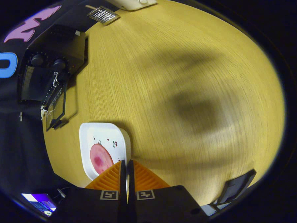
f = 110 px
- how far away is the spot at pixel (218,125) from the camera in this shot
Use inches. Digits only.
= 4.9
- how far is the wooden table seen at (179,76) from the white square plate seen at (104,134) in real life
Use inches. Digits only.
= 6.5
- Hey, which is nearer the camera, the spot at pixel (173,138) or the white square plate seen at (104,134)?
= spot at pixel (173,138)
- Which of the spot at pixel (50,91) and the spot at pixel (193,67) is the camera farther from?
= spot at pixel (50,91)
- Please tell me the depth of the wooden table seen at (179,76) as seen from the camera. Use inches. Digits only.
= 5.7
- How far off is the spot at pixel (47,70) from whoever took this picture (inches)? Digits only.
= 6.8
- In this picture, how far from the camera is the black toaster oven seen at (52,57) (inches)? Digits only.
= 5.8
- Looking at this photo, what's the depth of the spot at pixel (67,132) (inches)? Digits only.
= 10.6
